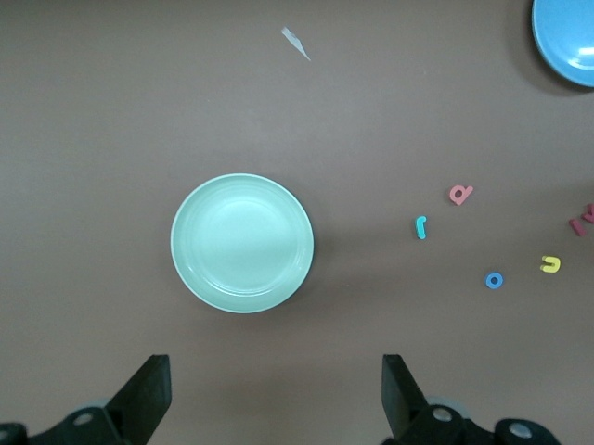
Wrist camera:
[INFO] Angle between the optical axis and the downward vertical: 7 deg
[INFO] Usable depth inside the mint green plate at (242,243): 2.1 cm
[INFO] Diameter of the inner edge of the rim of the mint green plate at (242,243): 18.5 cm
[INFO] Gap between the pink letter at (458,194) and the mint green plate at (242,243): 20.5 cm
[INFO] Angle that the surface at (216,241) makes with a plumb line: 88 deg
